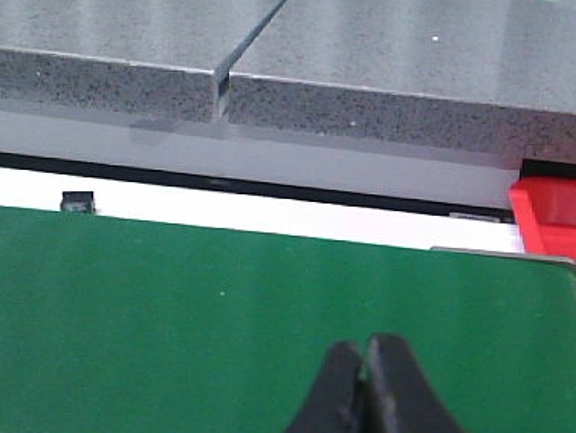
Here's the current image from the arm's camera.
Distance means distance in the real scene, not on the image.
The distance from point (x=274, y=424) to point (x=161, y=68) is 0.322 m.
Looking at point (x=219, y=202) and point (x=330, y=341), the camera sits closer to point (x=330, y=341).
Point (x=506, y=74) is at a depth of 0.563 m.
